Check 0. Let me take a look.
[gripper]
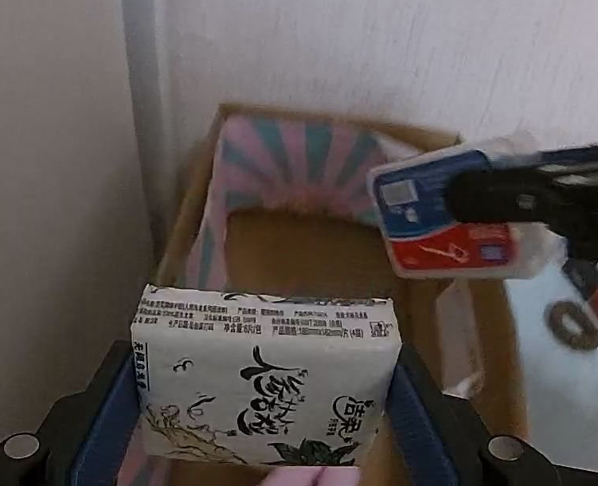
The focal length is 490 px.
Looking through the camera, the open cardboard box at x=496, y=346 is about 21.9 centimetres away.
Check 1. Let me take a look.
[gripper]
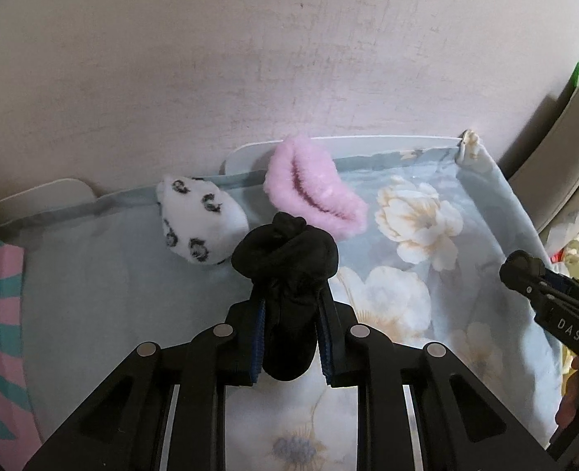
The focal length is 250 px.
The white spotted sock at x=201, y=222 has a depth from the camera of 12.3 centimetres.
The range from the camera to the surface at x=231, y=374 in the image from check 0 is 10.4 centimetres.
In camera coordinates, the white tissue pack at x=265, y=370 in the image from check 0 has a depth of 10.3 centimetres.
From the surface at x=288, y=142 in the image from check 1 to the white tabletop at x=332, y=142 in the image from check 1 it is 5.1 centimetres.
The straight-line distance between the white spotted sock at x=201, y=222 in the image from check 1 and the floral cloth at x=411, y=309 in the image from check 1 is 14.7 centimetres.
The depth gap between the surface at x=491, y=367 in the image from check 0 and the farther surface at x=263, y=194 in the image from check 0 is 13.6 centimetres.
